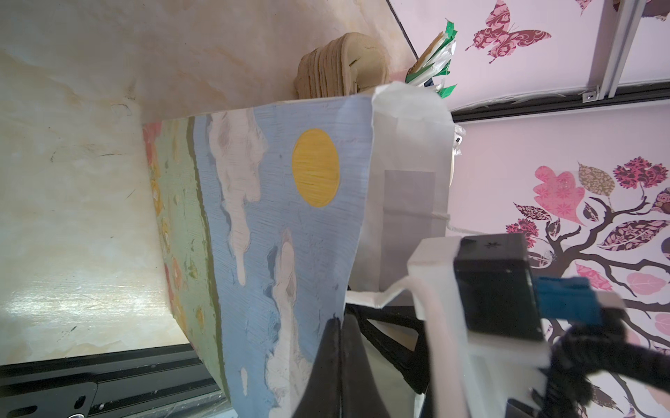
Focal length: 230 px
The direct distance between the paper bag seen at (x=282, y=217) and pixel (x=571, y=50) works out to 89.9 cm.
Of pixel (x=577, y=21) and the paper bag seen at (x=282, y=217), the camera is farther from pixel (x=577, y=21).
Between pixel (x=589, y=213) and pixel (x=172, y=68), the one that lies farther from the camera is pixel (x=589, y=213).
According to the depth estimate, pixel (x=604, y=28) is 54.1 cm from the camera.
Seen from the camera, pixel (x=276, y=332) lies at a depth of 11.9 cm.
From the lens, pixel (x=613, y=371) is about 8.8 cm away.
